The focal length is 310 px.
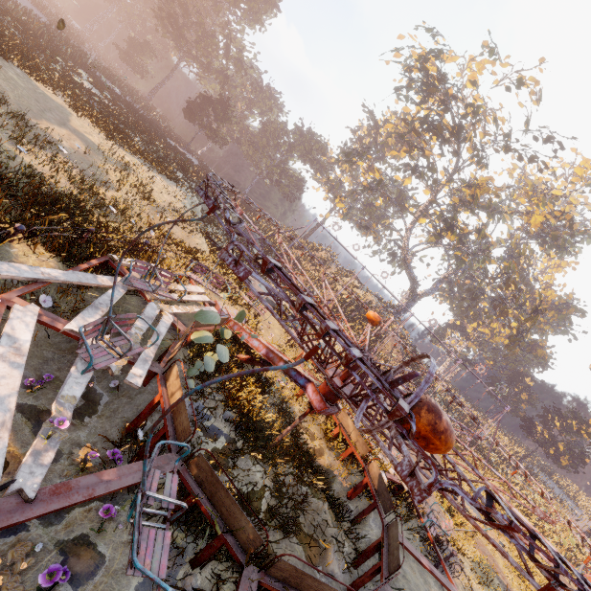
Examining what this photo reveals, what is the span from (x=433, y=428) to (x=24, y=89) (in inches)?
736

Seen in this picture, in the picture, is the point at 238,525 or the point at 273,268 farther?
the point at 238,525

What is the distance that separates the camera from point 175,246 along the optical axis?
1315cm

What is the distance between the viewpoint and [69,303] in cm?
637

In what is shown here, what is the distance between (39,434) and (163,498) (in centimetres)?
166

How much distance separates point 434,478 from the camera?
211 cm

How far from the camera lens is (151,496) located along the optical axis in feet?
9.96

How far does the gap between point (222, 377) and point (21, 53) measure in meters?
22.1

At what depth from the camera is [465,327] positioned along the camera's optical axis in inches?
2452

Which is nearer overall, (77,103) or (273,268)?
(273,268)

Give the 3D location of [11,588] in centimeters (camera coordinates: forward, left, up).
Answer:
(328, 300, -309)

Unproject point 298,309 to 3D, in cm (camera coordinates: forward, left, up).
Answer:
(262, -2, -12)

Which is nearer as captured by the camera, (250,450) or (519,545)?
(519,545)

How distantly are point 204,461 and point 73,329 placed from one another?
2986 millimetres

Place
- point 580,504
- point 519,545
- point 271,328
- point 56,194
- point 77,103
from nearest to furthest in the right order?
1. point 519,545
2. point 56,194
3. point 271,328
4. point 77,103
5. point 580,504

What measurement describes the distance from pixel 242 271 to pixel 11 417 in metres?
3.05

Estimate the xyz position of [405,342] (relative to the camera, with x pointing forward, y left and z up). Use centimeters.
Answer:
(3790, -1356, -576)

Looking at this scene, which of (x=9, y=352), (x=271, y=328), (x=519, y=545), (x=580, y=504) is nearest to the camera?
(x=519, y=545)

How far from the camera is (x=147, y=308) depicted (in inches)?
273

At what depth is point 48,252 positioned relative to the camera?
6698mm

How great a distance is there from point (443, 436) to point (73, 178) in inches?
482

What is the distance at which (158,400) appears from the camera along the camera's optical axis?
543 centimetres

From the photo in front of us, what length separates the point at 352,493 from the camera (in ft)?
29.5
